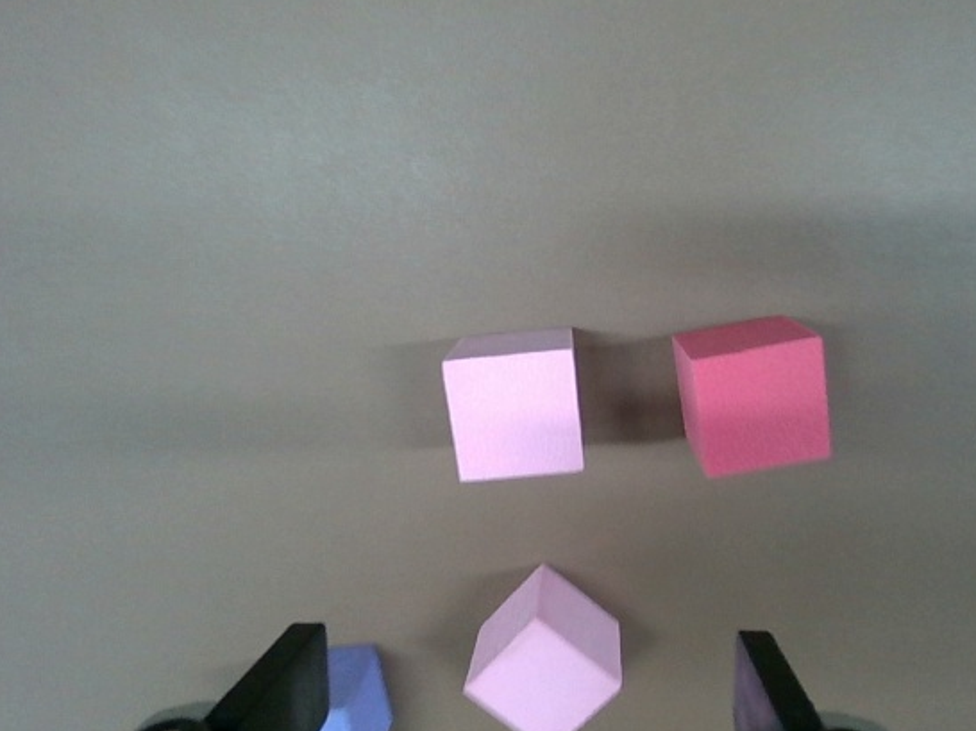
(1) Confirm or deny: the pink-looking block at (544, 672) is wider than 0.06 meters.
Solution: Yes.
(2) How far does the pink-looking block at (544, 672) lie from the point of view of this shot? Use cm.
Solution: About 36.5 centimeters.
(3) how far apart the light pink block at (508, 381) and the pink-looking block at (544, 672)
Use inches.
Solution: About 6.3 inches.
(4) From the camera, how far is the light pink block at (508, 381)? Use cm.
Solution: About 31.7 centimeters.
